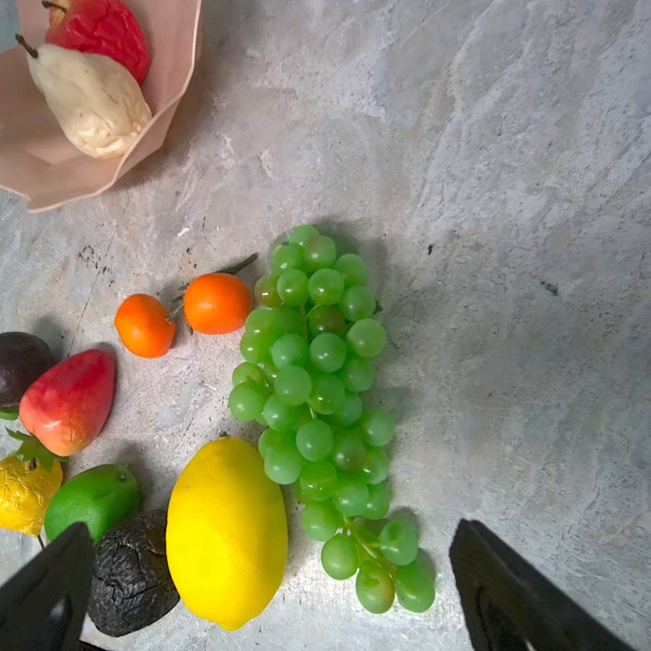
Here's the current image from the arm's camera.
How should I move, left or right, to get my gripper in line with the lemon?

left

depth from camera for the lemon
[centimetres]

17.8 cm

